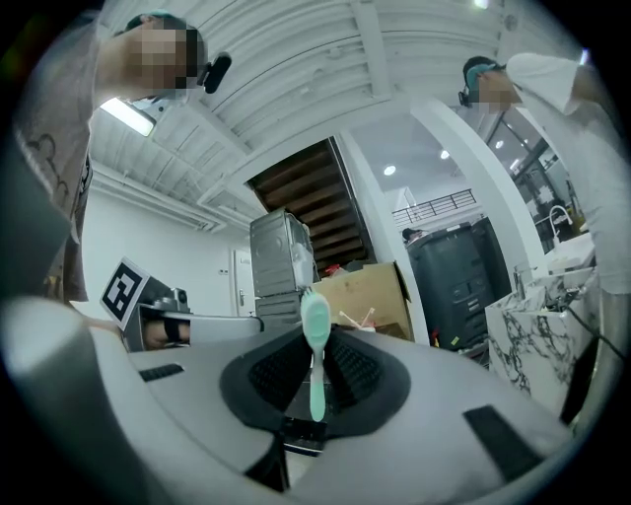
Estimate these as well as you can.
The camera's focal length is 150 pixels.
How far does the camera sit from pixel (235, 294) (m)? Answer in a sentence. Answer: From the lens, pixel (235, 294) is about 2.64m away.
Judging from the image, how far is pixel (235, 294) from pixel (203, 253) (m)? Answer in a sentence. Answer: The Euclidean distance from pixel (235, 294) to pixel (203, 253) measures 0.97m.
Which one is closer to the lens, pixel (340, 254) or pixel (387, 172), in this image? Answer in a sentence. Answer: Depth-wise, of pixel (340, 254) and pixel (387, 172), the nearer is pixel (340, 254).
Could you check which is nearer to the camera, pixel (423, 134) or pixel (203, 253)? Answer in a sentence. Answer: Comparing how far pixel (423, 134) and pixel (203, 253) are from the camera, the nearer is pixel (203, 253).
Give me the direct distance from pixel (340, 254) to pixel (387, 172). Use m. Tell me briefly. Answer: Straight-line distance, pixel (340, 254) to pixel (387, 172): 4.68m.
